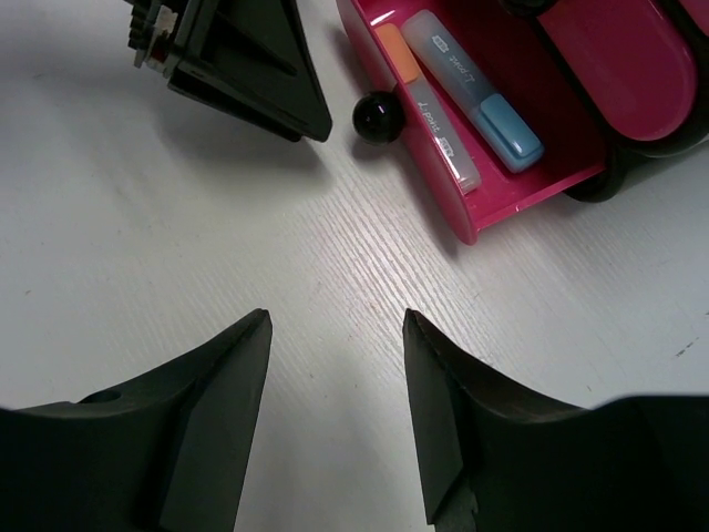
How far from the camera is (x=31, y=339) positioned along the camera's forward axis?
24.8 centimetres

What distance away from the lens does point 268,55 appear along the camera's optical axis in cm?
20.3

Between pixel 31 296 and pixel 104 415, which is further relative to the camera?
pixel 31 296

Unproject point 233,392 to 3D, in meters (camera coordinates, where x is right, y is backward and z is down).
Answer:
(-0.029, -0.104, 0.029)

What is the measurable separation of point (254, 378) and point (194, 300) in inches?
5.63

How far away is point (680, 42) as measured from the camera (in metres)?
0.153

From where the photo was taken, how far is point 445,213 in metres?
0.257

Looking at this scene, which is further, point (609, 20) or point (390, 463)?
point (390, 463)

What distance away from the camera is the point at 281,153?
0.274 m

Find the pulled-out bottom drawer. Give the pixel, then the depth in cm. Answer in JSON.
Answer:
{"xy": [532, 200], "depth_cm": 22.9}

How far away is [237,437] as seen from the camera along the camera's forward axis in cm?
11.0

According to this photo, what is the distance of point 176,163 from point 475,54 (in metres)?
0.202

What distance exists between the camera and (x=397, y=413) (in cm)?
24.2

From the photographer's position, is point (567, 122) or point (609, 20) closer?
point (609, 20)

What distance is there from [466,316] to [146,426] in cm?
21.4

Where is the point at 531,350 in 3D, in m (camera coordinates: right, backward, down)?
(0.102, -0.250, 0.045)

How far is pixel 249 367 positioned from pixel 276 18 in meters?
0.166

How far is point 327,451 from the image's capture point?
0.237 m
